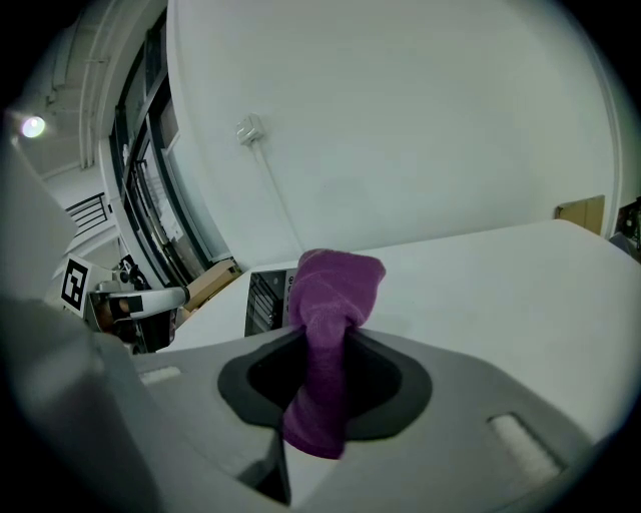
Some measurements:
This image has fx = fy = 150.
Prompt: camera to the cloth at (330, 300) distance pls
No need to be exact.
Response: It's roughly 4 inches from the lens.

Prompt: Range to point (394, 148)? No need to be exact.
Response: It's 13 inches away.

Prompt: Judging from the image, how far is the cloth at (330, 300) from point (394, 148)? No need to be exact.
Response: About 18 inches, straight-line.

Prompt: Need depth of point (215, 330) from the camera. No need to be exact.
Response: Looks like 13 inches.

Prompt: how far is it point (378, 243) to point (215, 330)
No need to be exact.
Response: Around 21 inches.

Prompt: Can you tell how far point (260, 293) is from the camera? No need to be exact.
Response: It's roughly 9 inches from the lens.

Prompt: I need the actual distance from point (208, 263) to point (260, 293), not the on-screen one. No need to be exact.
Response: 62 inches or so.

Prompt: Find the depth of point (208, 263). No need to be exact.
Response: Estimated at 53 inches.

